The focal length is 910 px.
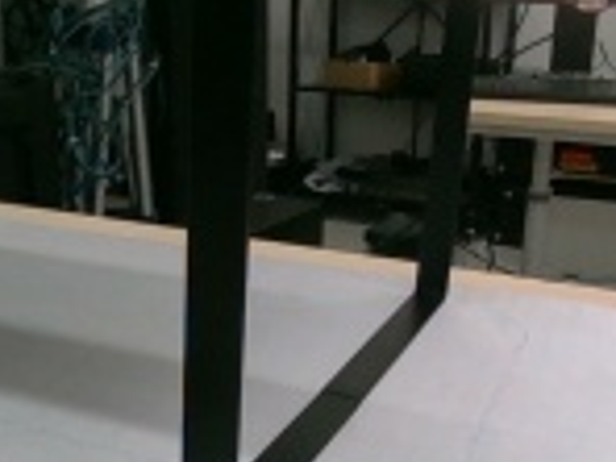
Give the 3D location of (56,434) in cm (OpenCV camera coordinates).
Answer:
(-7.8, 6.3, 27.9)

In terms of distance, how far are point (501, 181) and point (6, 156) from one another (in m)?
1.14

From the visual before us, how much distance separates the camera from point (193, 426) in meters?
0.21

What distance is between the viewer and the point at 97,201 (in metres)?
2.45

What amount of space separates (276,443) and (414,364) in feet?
0.27

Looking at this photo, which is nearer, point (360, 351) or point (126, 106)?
point (360, 351)

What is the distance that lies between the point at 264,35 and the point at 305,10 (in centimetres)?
331.5

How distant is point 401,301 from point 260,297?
63mm

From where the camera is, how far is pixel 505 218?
6.853 ft

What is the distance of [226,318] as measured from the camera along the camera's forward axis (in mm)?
201

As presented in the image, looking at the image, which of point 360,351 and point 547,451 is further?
point 360,351

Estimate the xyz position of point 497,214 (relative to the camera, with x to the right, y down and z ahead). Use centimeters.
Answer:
(43.9, -3.7, 208.9)

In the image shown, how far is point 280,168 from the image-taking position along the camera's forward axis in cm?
341.7

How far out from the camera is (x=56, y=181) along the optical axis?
227.2cm

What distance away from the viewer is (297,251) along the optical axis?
47.9 centimetres

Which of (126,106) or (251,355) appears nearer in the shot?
(251,355)

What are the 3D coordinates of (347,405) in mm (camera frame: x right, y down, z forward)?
(13, 59, 300)

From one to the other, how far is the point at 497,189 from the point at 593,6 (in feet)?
1.94

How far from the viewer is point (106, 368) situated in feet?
1.08

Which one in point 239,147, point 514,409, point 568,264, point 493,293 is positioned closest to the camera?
point 239,147

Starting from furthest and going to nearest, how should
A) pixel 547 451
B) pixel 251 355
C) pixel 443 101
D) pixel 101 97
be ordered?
pixel 101 97, pixel 443 101, pixel 251 355, pixel 547 451

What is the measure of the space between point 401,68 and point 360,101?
503 mm

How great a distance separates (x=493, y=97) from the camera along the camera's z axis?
1.43 meters
